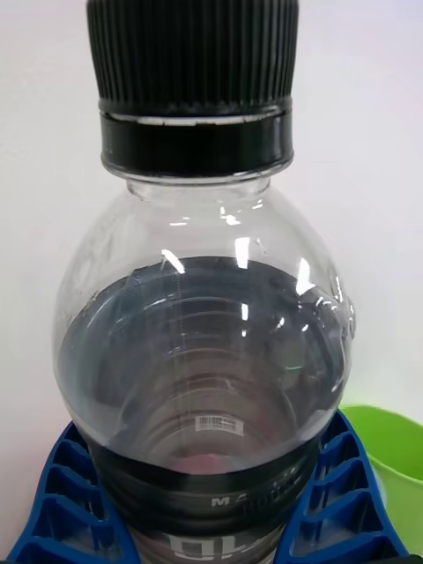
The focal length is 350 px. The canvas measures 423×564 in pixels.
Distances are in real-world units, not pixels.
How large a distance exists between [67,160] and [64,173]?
0.036 feet

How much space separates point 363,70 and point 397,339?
392 millimetres

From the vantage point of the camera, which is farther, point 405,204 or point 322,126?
point 405,204

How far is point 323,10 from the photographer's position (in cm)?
37.1

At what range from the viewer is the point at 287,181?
400mm

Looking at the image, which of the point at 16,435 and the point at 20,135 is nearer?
the point at 20,135

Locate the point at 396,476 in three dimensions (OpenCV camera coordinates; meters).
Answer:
(0.208, 0.215, 0.383)

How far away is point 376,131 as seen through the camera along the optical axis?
0.426 meters

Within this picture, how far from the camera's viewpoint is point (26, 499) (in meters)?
0.357

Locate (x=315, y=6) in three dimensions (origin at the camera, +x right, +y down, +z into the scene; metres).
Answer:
(0.112, -0.296, 0.366)

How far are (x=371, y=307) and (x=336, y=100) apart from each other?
0.936 feet

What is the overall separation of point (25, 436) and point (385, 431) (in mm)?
490

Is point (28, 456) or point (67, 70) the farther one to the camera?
point (28, 456)

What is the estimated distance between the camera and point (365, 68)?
400 mm

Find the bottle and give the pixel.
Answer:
(203, 335)

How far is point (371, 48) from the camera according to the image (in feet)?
1.304

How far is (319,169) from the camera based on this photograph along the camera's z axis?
16.30 inches

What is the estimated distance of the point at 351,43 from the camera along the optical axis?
38.8cm
